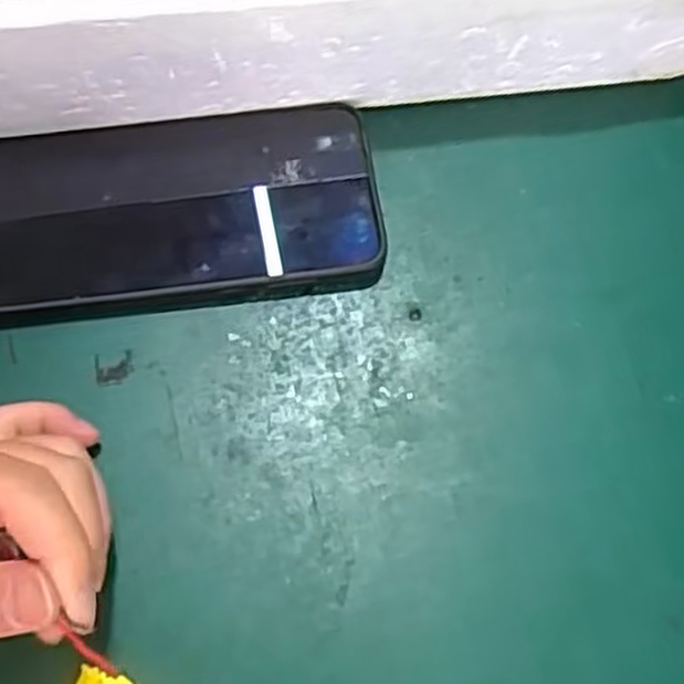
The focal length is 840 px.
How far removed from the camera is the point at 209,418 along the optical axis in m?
0.319

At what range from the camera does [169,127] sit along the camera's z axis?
1.144 ft

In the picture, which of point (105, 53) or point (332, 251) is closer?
point (105, 53)

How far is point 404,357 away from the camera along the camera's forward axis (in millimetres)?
332

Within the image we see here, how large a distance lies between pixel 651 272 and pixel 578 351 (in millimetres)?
50

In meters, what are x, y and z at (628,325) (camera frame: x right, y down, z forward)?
(0.114, -0.009, 0.343)

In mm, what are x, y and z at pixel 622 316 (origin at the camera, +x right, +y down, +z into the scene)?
(112, -13, 343)

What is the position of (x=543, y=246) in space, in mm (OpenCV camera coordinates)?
(83, -42, 350)

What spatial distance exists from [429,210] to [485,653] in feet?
0.544

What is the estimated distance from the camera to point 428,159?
0.360 meters

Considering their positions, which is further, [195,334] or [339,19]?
[195,334]

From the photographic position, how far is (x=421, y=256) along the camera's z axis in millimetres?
345

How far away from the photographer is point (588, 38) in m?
0.335

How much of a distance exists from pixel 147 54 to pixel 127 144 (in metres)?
0.054

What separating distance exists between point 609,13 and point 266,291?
0.176 m

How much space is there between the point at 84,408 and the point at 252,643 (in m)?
0.101

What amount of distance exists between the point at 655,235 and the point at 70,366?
0.802ft

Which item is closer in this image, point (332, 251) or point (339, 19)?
point (339, 19)

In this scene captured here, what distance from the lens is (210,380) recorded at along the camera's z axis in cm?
32.3

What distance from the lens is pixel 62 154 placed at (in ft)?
1.140

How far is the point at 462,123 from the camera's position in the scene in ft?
1.205
